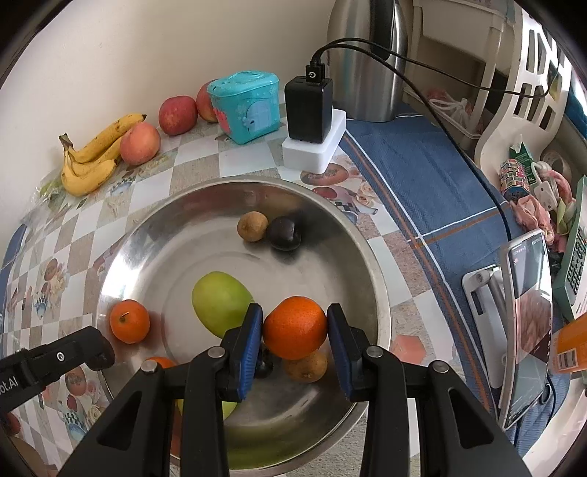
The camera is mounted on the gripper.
The photo places the teal box at a depth of twenty-two centimetres.
Depth comparison of the green apple and the steel bowl: the farther is the steel bowl.
Measured point to point, the teal box at pixel (245, 104) and the brown kiwi at pixel (251, 226) are sixteen centimetres apart.
The orange at pixel (295, 326) and the white block at pixel (306, 157) sit about eighteen centimetres from each other.
In the depth comparison of the dark plum and the orange, the closer one is the orange.
